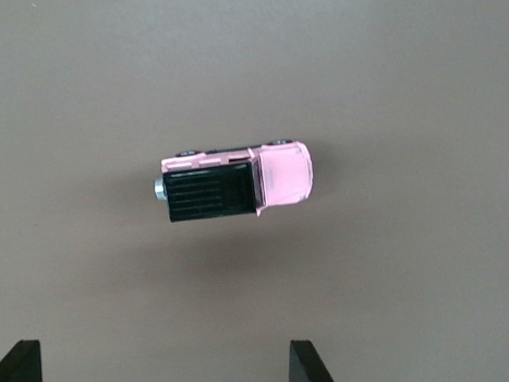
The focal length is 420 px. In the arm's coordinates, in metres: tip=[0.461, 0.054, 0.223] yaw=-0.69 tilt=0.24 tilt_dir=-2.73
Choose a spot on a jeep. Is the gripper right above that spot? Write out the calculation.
Jeep: pixel (235, 183)
Going straight down, the gripper lands at: (205, 198)
Error right in the image ≈ 0.024 m
Error up in the image ≈ 0.012 m
Image right, in the arm's axes = (cos(yaw), sin(yaw)) = (cos(-0.69), sin(-0.69)) = (0.771, -0.637)
Image up, in the arm's axes = (-sin(yaw), cos(yaw)) = (0.637, 0.771)
Move = error right × image right + error up × image up = 0.024 × (0.771, -0.637) + 0.012 × (0.637, 0.771) = (0.026, -0.006) m
New position = tip + move = (0.461, 0.054) + (0.026, -0.006) = (0.487, 0.048) m
Distance to move = √(0.026² + (-0.006)²) = 0.027 m
Lined up (within 0.02 m)? 0.027 ≥ 0.02, so no
